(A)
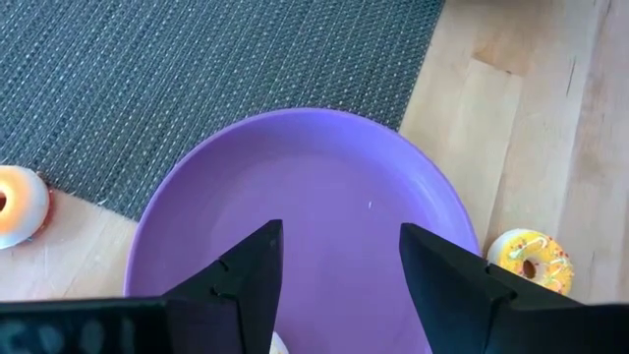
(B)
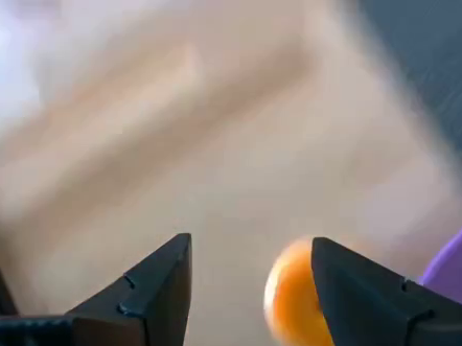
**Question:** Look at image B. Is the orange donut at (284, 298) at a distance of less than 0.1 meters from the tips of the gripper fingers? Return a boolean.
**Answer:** True

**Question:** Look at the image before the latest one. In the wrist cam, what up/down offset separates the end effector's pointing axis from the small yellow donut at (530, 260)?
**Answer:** 0.063 meters down.

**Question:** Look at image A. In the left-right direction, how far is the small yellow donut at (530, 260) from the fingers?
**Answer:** 0.128 meters to the right.

